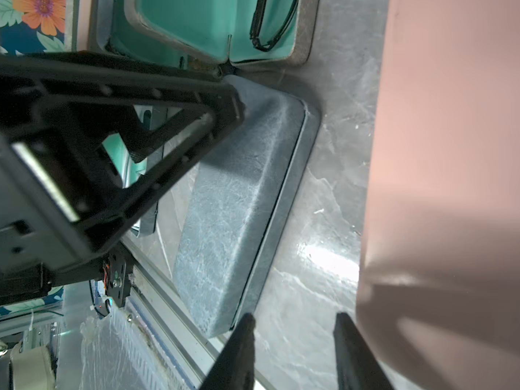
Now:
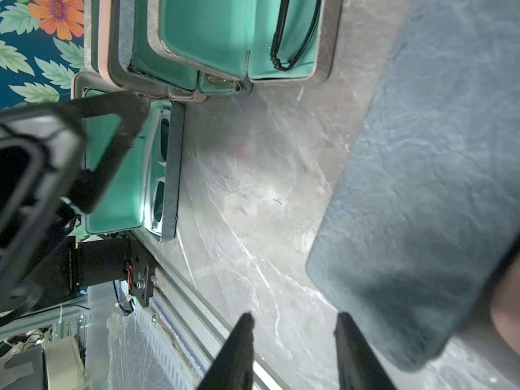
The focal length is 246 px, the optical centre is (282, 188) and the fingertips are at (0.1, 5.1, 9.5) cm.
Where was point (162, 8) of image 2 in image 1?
out of view
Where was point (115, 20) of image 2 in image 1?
out of view
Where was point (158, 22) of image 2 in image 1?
out of view
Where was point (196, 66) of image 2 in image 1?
[176, 46]
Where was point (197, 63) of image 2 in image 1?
[175, 40]
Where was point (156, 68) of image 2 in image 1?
[136, 50]
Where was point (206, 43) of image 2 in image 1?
[186, 25]
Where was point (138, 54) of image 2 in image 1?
[117, 34]
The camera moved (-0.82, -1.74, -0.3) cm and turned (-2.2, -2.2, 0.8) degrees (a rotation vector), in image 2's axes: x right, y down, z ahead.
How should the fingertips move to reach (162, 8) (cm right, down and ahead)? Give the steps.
Match in image 1: out of view, so can't triangulate
Depth by eye ≈ 14.1 cm
Right of the camera ≈ -6.9 cm
Down from the camera ≈ -9.7 cm
Offset = (right, down, depth) - fingertips = (-6.9, -9.7, 14.1) - (0.1, 5.1, 9.5) = (-7.0, -14.8, 4.6) cm
Would closing now pinch that exact spot? no
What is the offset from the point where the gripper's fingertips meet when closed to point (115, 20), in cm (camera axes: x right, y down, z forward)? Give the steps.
Match in image 1: out of view, so can't triangulate
Depth by eye ≈ 21.5 cm
Right of the camera ≈ -14.7 cm
Down from the camera ≈ -13.7 cm
Offset = (right, down, depth) - fingertips = (-14.7, -13.7, 21.5) - (0.1, 5.1, 9.5) = (-14.8, -18.8, 12.0) cm
Would closing now pinch that exact spot? no
